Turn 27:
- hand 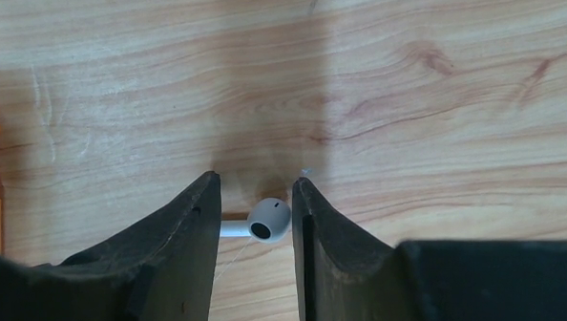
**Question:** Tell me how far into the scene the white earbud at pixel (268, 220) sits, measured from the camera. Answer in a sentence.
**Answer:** The depth of the white earbud at pixel (268, 220) is 14.8 centimetres.

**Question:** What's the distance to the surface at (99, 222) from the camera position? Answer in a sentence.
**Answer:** Looking through the camera, the surface at (99, 222) is about 15.7 centimetres away.

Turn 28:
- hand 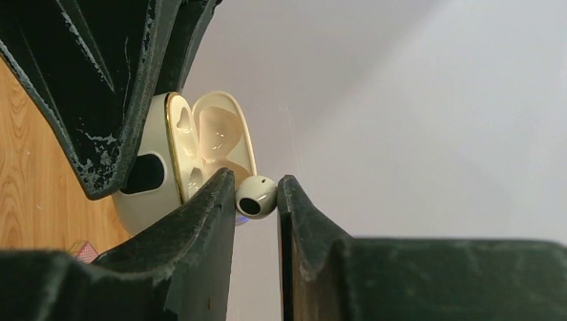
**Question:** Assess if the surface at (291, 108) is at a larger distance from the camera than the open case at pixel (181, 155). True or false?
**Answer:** true

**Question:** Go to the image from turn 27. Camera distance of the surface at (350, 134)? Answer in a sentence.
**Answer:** The surface at (350, 134) is at a depth of 14.7 centimetres.

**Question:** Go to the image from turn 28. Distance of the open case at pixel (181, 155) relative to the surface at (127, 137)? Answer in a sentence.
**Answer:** The distance separating the surface at (127, 137) and the open case at pixel (181, 155) is roughly 1.8 centimetres.

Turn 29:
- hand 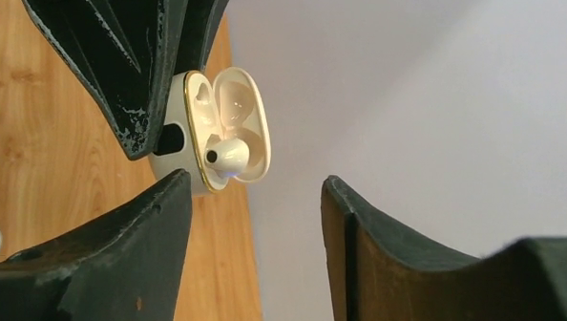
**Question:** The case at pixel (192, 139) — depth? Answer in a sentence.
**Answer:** The distance from the camera to the case at pixel (192, 139) is 16.4 centimetres.

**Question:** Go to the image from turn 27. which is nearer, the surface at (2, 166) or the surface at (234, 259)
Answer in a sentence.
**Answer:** Of the surface at (2, 166) and the surface at (234, 259), the lower depth value goes to the surface at (2, 166).

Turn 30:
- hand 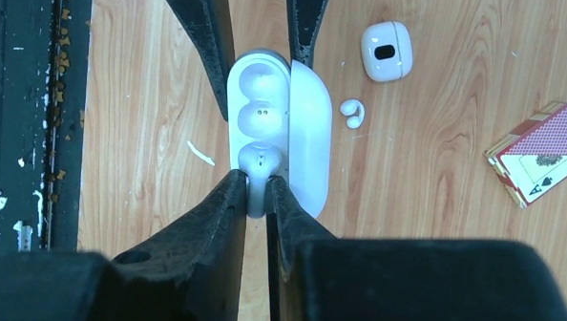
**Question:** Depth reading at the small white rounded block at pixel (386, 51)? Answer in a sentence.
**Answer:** The camera is separated from the small white rounded block at pixel (386, 51) by 37.2 centimetres.

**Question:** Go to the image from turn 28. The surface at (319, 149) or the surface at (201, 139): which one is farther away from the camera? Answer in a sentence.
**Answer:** In terms of distance to the camera, between the surface at (319, 149) and the surface at (201, 139) the larger belongs to the surface at (319, 149).

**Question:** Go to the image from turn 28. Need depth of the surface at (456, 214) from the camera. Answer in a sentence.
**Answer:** Relative to the camera, the surface at (456, 214) sits at a depth of 61.2 centimetres.

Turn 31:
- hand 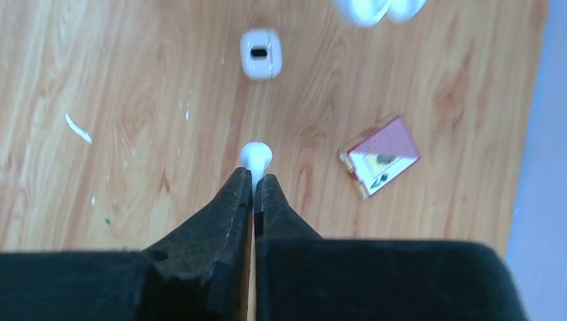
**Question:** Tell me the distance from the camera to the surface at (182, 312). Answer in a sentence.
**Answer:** From where the picture was taken, the surface at (182, 312) is about 5.1 centimetres away.

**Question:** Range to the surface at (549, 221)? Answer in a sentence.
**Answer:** The camera sees the surface at (549, 221) at a depth of 57.1 centimetres.

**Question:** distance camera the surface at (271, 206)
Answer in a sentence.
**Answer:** The range from the camera to the surface at (271, 206) is 10.7 centimetres.

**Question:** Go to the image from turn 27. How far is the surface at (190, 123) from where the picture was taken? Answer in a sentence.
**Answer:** The distance between the lens and the surface at (190, 123) is 14.1 centimetres.

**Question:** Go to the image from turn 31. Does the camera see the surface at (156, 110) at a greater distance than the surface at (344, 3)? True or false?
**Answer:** true

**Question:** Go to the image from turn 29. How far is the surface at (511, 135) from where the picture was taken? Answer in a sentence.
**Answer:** The camera depth at the surface at (511, 135) is 59.3 centimetres.

